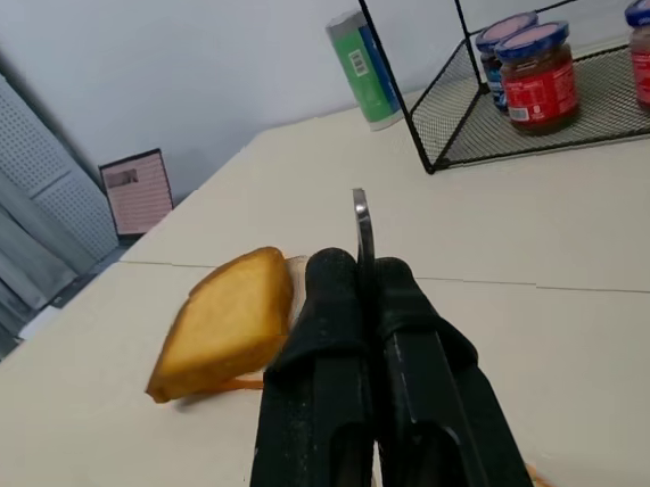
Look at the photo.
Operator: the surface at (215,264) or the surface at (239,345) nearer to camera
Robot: the surface at (239,345)
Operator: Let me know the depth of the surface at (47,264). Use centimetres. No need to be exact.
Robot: 126 cm
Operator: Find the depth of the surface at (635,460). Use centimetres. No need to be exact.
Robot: 18 cm
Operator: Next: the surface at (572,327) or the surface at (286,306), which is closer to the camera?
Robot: the surface at (572,327)
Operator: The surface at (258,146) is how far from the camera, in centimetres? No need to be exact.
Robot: 82 cm
